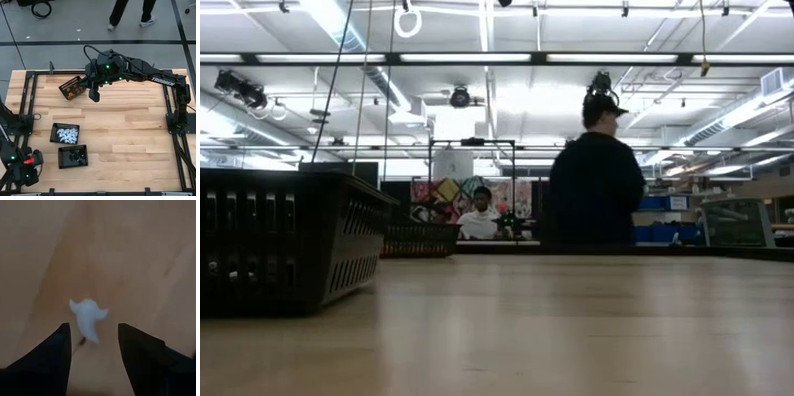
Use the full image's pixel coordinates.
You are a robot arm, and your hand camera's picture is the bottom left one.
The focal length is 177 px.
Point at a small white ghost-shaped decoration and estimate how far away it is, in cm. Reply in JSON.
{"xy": [88, 317], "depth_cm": 13.0}
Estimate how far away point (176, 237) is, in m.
0.127
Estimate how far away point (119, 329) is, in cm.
10.0
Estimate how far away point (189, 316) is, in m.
0.150
